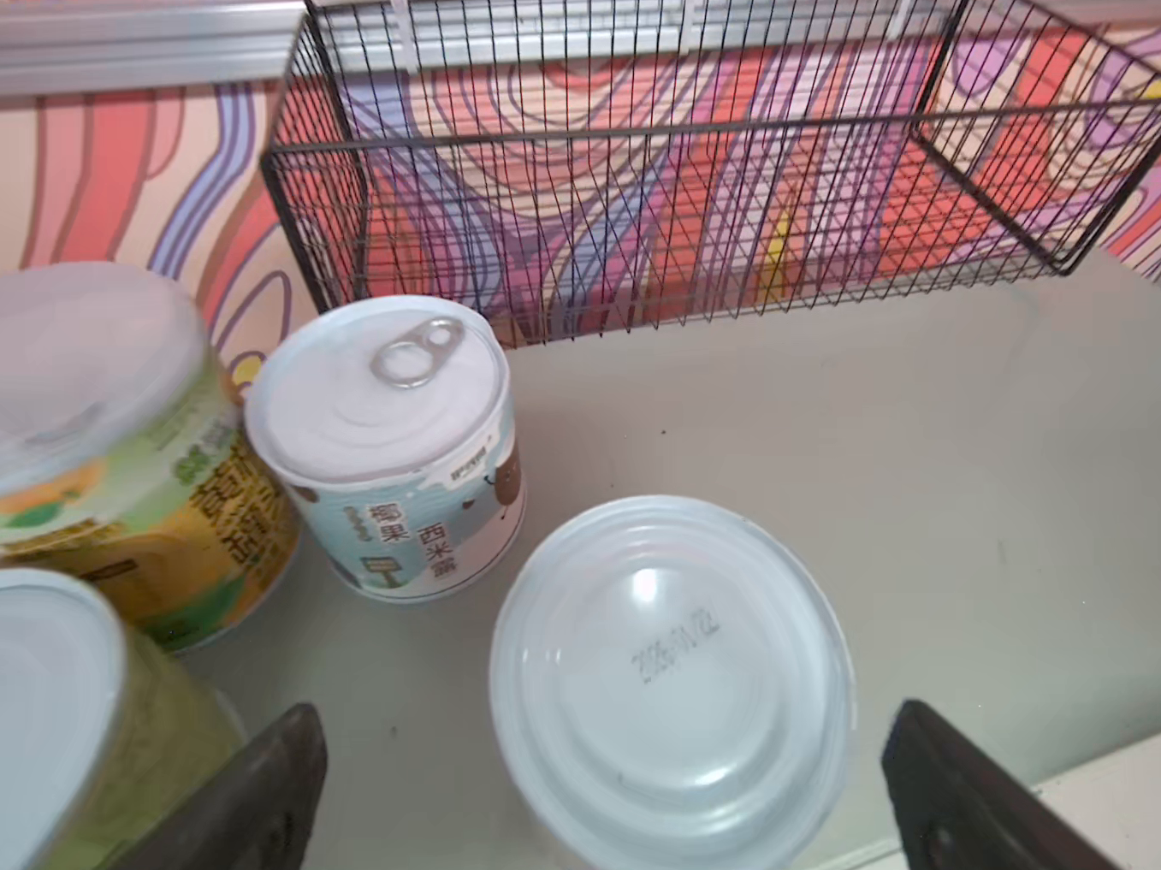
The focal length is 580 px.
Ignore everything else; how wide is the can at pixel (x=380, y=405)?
6.8 cm

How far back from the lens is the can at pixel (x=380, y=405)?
16.8 cm

